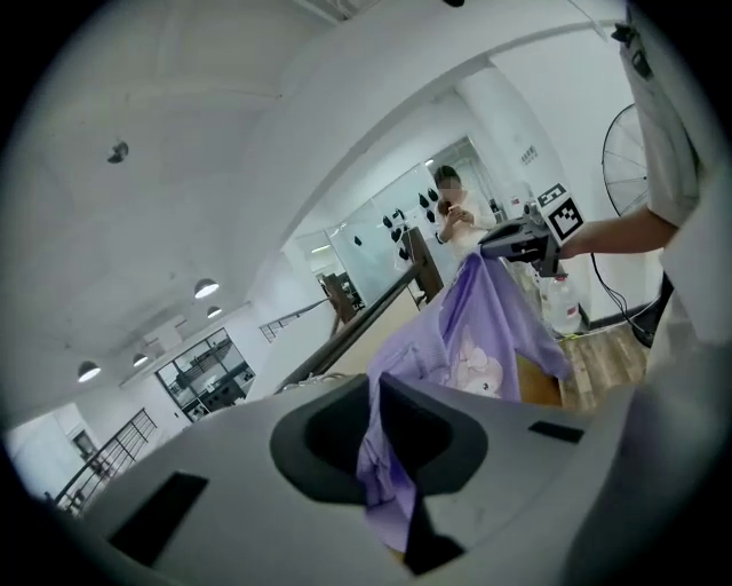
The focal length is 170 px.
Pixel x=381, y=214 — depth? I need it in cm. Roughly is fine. 355
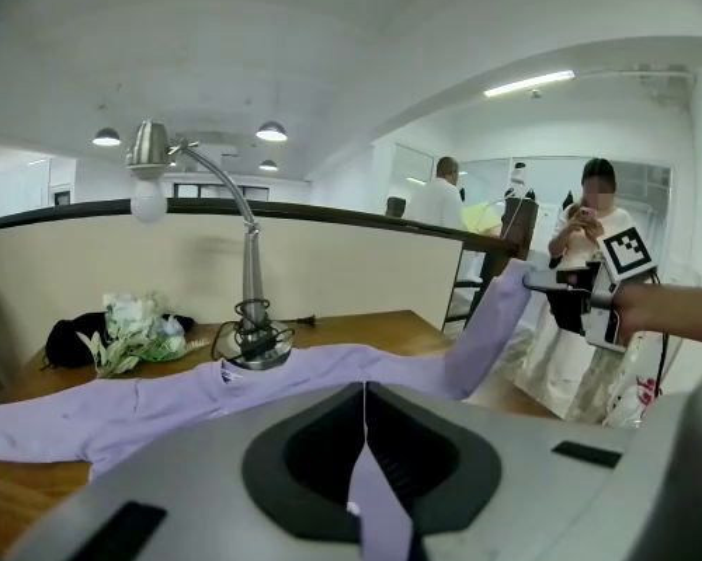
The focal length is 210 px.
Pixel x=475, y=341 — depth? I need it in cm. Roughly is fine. 30
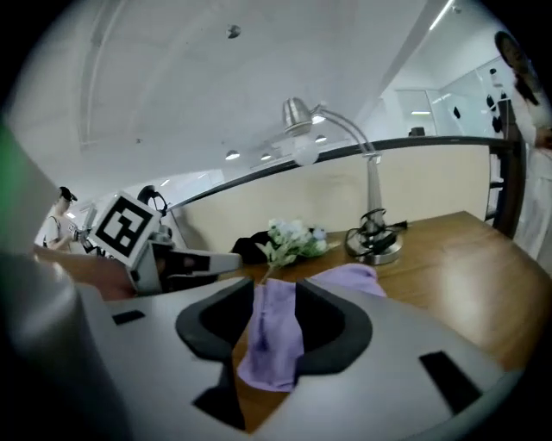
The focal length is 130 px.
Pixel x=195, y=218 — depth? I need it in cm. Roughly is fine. 73
